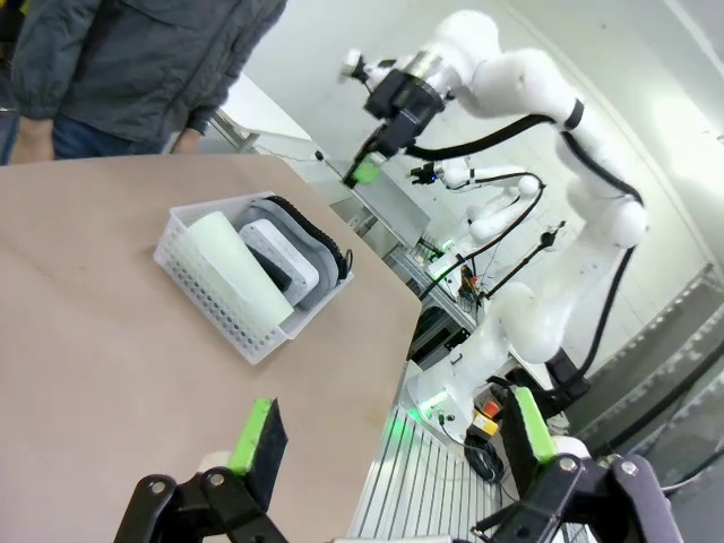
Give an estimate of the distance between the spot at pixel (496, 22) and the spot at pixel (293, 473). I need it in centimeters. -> About 375.9cm.
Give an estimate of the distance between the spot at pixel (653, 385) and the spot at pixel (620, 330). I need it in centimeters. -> About 81.5cm.
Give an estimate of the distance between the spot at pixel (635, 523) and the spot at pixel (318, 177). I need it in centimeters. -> About 231.9cm.
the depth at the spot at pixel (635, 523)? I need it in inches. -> About 2.7in.
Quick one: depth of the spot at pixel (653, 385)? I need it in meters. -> About 2.561m.
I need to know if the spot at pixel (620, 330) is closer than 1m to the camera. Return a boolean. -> False
